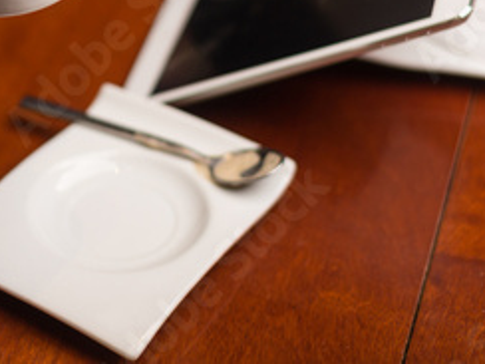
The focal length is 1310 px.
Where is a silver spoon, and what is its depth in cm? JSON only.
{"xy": [215, 164], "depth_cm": 56.9}
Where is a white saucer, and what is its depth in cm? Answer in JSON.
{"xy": [112, 221], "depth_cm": 55.3}
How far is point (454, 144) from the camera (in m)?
0.583
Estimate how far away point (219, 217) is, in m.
0.547
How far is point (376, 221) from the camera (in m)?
0.555
